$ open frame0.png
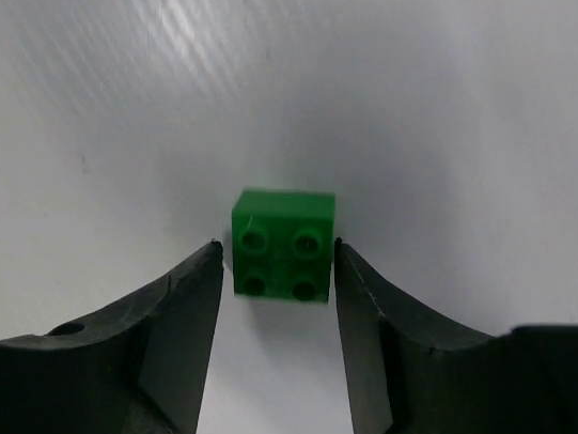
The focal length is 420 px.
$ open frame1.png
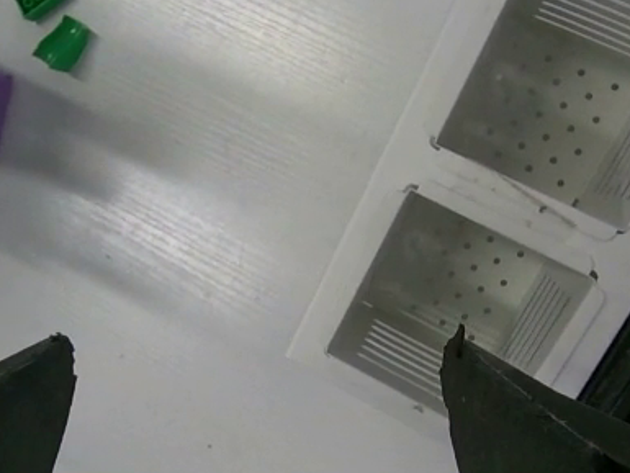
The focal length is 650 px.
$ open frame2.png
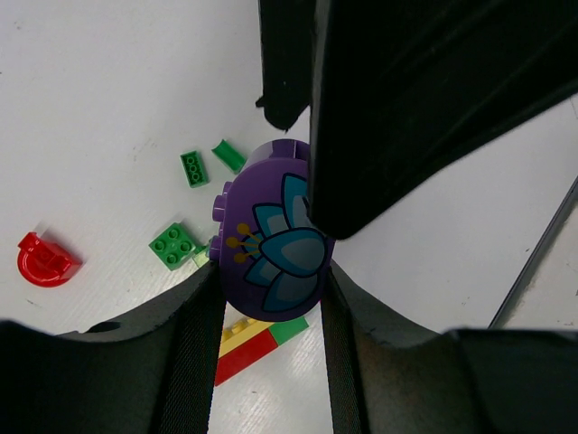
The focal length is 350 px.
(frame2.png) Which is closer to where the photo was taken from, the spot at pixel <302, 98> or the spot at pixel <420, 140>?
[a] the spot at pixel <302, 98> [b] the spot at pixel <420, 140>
b
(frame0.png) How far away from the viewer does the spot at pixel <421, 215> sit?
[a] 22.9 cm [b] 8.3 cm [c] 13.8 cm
c
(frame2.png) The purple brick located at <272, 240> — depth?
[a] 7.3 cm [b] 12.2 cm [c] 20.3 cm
b
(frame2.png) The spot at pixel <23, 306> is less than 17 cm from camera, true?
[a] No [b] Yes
a
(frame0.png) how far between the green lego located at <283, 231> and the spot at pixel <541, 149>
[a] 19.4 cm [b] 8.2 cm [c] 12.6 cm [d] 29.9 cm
b
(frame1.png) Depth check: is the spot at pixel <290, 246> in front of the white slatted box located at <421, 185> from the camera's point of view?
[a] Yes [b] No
b
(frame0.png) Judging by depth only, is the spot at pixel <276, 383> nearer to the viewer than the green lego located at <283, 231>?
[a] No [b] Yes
a
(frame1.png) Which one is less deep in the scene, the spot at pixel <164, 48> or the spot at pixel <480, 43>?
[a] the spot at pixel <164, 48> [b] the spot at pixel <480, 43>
b
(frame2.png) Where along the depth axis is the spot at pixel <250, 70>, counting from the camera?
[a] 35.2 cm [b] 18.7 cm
a
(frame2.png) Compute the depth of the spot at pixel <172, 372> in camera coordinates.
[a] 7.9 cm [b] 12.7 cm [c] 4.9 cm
a
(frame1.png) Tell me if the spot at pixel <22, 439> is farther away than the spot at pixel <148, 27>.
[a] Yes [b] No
b
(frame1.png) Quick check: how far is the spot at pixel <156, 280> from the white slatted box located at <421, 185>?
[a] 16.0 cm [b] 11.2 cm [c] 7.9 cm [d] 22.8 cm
d
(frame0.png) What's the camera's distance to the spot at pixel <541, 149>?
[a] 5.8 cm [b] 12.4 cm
b
